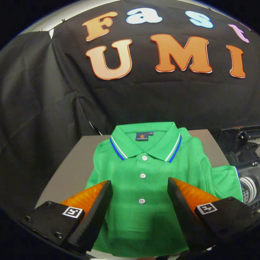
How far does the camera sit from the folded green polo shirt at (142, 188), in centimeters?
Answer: 15.1
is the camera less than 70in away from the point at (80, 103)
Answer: Yes
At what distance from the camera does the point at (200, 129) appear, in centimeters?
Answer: 84.5
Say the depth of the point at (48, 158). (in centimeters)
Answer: 71.1
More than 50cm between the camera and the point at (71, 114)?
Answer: Yes
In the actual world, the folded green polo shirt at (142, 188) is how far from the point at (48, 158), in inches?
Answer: 33.7
